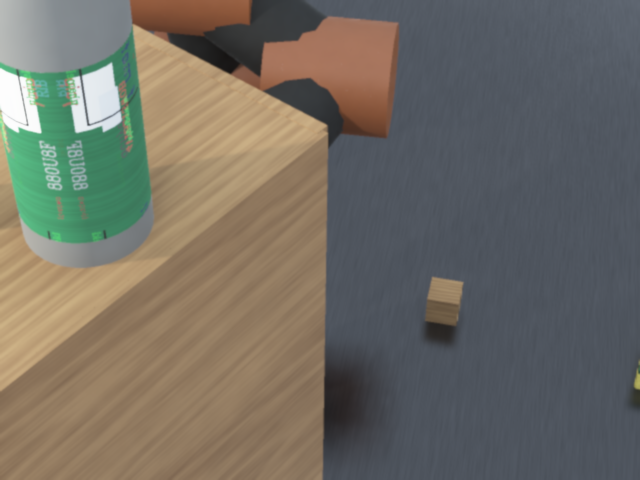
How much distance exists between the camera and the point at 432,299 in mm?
1221

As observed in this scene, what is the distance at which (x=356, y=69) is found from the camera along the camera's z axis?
3.573 ft

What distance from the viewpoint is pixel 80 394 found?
559mm

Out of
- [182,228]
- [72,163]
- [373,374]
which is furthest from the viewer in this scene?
[373,374]

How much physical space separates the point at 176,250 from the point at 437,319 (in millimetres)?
694

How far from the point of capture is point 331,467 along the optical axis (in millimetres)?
1119

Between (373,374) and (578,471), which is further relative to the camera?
(373,374)

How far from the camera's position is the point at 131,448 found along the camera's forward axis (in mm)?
615

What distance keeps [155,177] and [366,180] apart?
0.793 m

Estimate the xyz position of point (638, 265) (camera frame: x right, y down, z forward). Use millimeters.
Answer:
(319, 26, 1297)

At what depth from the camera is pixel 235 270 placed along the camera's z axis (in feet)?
2.022

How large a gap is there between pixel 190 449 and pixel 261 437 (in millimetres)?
70

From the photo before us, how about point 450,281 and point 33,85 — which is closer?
point 33,85

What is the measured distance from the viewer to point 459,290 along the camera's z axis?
4.033 ft

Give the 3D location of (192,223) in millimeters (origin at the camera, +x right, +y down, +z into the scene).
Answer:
(-57, -7, 581)

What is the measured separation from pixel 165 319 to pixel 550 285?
2.465ft

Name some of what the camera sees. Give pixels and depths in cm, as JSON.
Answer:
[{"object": "block", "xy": [444, 301], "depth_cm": 121.9}]

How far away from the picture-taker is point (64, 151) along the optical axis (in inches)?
20.25
